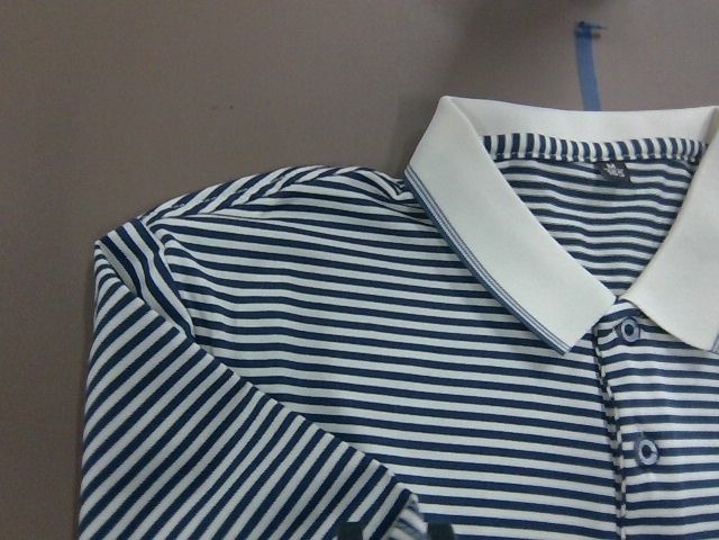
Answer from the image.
Operator: What is the true 3D distance from the spot at pixel (495, 340) to the spot at pixel (215, 161)?
Robot: 14.1 cm
Operator: How far back from the lens is the spot at pixel (484, 169)?
Robot: 22.7 cm
Operator: If I'm looking through this camera, how far away is the spot at pixel (569, 190)?
Robot: 24.7 cm
Operator: Give me the range from the camera to the spot at pixel (451, 106).
Robot: 22.9 cm
